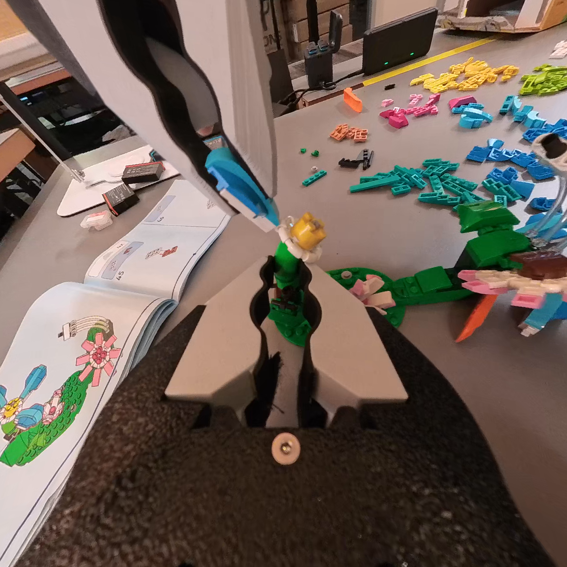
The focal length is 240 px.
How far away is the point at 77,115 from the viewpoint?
5.599ft

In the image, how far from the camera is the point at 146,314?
0.19 metres

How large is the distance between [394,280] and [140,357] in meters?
0.20

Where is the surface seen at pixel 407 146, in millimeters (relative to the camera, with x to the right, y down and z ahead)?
(149, -164, 285)

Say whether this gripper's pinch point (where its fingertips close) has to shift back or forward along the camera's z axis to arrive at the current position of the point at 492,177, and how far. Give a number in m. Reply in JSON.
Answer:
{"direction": "forward", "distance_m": 0.068}

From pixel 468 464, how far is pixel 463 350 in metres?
0.12

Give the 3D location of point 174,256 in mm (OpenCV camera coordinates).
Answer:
(-111, -27, 241)

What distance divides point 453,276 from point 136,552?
18.4cm

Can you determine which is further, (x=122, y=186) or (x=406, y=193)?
(x=122, y=186)

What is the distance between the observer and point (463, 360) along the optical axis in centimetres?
14.2

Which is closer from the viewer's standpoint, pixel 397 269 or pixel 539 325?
pixel 539 325

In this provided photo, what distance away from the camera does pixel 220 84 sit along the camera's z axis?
0.08 m

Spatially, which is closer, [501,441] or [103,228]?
[501,441]

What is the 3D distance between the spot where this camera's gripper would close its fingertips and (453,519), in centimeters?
12.8

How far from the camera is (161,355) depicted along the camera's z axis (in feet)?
0.24

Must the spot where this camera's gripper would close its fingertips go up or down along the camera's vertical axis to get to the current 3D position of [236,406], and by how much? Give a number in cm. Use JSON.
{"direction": "down", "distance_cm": 5.2}

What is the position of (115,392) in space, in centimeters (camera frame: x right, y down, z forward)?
(-4.5, 2.9, 6.4)

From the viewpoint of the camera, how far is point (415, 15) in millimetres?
405

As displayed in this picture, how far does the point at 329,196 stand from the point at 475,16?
605 millimetres

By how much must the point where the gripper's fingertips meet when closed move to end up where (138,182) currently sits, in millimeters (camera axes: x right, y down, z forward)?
(-215, -134, 200)

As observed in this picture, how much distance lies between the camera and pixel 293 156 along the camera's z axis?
0.33m

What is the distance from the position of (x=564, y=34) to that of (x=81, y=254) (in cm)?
78.8

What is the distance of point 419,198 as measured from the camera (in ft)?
0.73

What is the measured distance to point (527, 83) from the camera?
0.30 meters

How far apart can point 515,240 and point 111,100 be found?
0.653 ft

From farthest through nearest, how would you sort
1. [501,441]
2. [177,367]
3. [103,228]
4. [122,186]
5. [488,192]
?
[122,186], [103,228], [488,192], [501,441], [177,367]

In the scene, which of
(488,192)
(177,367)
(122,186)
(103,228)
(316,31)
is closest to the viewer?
(177,367)
